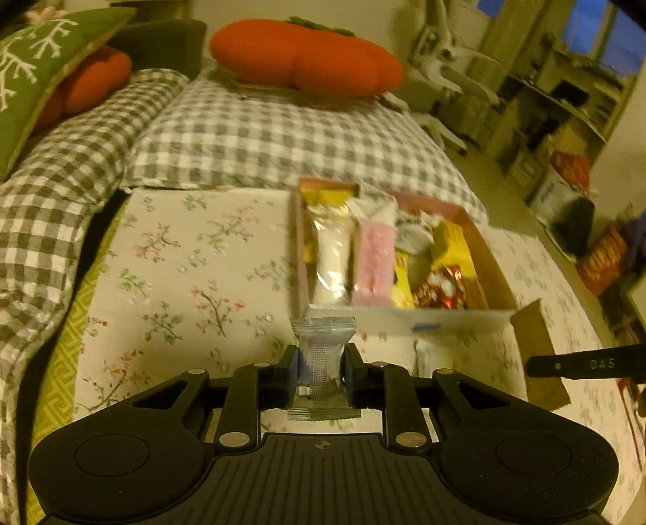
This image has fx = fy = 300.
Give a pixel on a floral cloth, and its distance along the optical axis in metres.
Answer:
182,263, 0.29 meters
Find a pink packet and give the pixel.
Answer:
374,263
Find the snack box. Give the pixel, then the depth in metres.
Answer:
460,319, 0.29 meters
